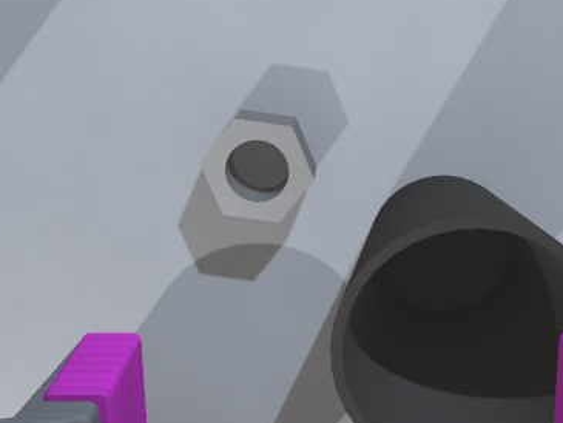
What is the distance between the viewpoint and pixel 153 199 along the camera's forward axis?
0.296 meters

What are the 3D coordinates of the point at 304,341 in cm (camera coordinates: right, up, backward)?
(0.8, -4.6, -30.6)

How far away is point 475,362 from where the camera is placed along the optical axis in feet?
0.865

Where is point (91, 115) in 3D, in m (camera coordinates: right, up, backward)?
(-0.064, 0.033, -0.289)

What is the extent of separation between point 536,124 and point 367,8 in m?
0.068

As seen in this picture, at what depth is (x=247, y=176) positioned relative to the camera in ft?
0.953

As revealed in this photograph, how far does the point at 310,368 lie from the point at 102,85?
0.123 meters

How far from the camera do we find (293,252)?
0.974 feet

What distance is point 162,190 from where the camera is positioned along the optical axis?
29.4cm

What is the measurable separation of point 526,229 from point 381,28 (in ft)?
0.321

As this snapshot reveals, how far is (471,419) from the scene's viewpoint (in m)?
0.241

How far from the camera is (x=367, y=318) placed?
0.842ft

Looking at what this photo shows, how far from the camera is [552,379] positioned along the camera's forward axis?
0.234m
